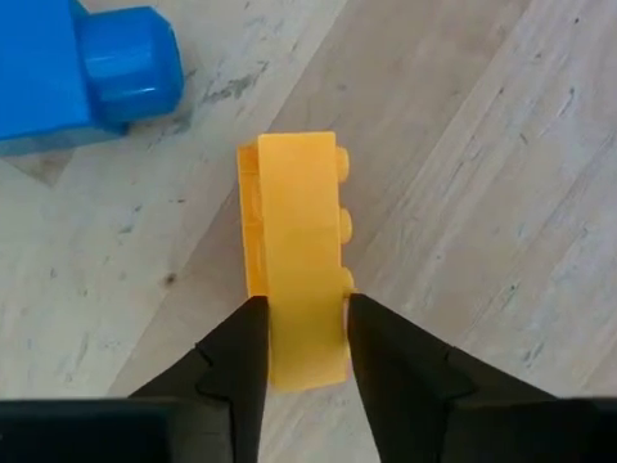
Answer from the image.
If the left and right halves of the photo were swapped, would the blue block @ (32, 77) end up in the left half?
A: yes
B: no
B
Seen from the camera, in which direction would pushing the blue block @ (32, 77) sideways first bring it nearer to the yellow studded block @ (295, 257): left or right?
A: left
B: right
B
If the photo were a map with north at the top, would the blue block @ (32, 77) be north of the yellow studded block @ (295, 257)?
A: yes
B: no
A
